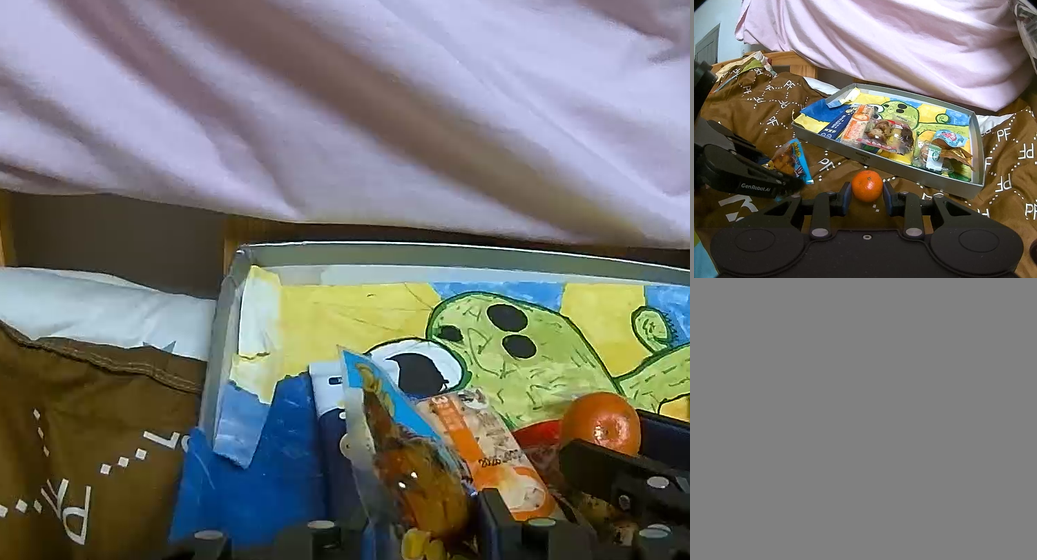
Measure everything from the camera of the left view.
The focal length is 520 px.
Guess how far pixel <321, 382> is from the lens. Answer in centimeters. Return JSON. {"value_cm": 24.2}
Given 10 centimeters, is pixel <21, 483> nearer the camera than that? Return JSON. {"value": false}
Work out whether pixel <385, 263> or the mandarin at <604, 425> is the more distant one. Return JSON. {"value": "pixel <385, 263>"}
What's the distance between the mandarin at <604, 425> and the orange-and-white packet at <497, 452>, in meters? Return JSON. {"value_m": 0.043}
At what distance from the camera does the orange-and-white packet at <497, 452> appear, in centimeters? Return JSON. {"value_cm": 18.3}
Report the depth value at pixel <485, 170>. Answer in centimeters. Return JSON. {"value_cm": 27.8}
